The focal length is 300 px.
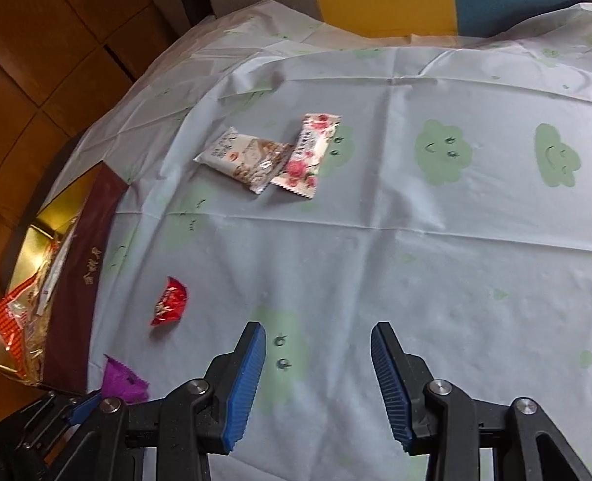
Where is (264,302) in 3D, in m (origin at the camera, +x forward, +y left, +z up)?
(0.196, 0.021, -0.041)

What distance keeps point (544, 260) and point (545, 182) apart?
0.064 meters

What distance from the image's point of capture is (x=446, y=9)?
53.1 centimetres

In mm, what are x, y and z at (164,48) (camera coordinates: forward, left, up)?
(1149, 655, 933)

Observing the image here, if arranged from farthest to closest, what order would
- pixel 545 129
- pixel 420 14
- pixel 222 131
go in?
pixel 420 14 → pixel 222 131 → pixel 545 129

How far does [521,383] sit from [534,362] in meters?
0.014

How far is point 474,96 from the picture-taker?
21.5 centimetres

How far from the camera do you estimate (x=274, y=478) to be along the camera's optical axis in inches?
5.35

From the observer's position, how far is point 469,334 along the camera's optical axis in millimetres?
141

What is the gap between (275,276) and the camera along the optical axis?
203 mm

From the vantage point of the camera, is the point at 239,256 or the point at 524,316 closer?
the point at 524,316

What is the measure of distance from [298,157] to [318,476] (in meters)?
0.219

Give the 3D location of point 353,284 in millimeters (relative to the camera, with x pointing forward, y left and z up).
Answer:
(181, -35, -27)

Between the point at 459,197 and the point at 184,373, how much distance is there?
0.228 m

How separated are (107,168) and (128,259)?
0.433 ft

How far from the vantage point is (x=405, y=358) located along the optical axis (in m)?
0.085

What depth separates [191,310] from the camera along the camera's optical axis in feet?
0.699

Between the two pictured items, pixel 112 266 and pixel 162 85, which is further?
pixel 162 85

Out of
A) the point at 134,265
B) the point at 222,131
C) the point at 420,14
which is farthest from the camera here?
the point at 420,14

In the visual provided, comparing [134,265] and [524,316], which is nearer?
[524,316]

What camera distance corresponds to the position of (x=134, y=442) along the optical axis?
0.057 meters

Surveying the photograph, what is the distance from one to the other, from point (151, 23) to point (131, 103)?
985 mm

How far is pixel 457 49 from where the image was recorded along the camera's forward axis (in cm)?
25.4
